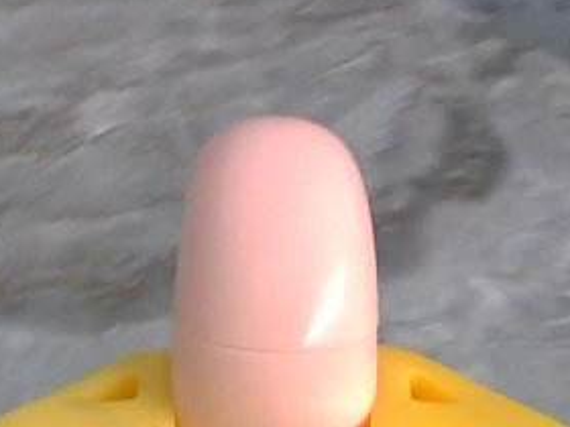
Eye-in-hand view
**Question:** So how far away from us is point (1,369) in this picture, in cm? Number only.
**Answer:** 32.8

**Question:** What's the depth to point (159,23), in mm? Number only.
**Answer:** 540

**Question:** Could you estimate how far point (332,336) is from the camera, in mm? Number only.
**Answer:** 72

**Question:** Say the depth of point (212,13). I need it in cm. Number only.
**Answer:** 57.0

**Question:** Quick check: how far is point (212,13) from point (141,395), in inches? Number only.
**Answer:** 20.4

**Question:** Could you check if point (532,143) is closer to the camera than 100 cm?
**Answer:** yes

